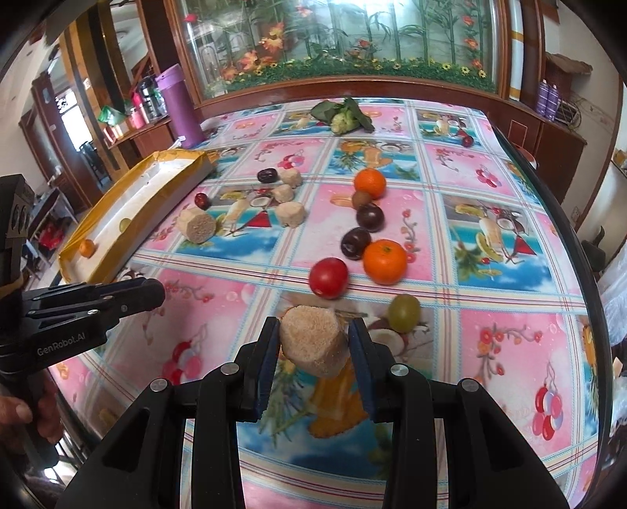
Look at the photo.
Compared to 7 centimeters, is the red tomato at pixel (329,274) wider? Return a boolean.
False
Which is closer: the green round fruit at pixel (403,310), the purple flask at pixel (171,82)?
The green round fruit
